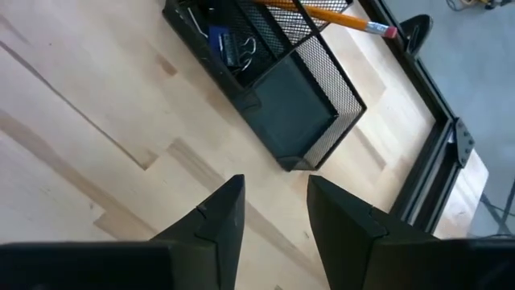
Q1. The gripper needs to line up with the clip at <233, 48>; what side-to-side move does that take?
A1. 33 millimetres left, roughly.

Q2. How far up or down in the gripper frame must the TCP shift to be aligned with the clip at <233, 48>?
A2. Approximately 53 millimetres up.

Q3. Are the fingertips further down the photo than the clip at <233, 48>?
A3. Yes.

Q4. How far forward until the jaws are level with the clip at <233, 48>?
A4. Approx. 172 millimetres.

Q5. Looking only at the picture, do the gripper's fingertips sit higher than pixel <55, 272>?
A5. Yes.

